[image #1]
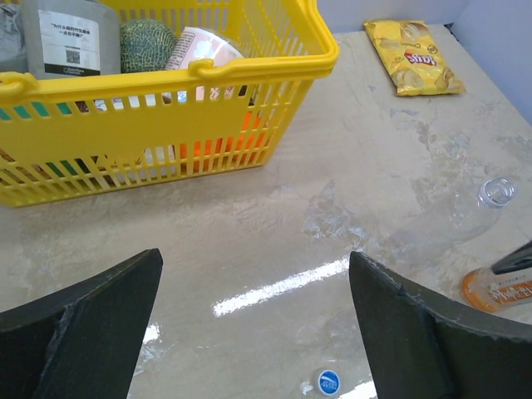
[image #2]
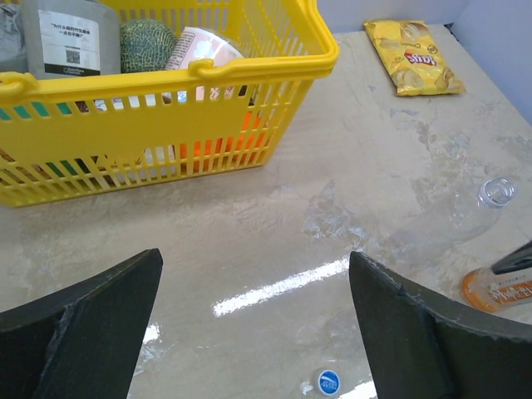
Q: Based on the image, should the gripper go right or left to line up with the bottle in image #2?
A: right
